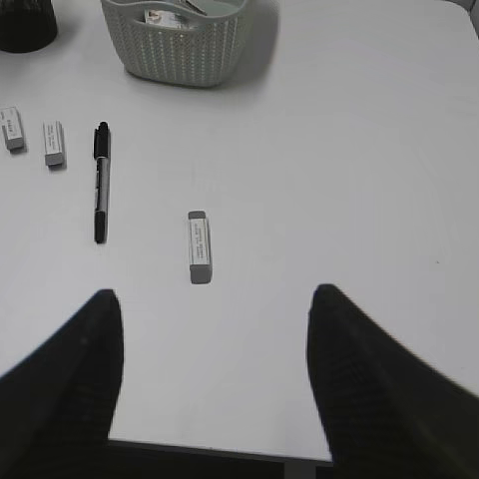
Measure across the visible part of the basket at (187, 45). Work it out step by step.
Real size ≈ 13.5 cm
Edge pixels: (113, 44), (245, 44)
Size in the image = 245 − 113 = 132 px
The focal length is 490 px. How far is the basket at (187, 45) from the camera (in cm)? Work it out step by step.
Depth = focal length × real size / size in the image = 490 × 13.5 / 132 = 50.1 cm
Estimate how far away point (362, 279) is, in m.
0.388
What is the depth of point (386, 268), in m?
0.395
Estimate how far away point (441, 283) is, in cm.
38.8
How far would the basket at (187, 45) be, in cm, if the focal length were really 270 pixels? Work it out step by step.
Depth = focal length × real size / size in the image = 270 × 13.5 / 132 = 27.6 cm
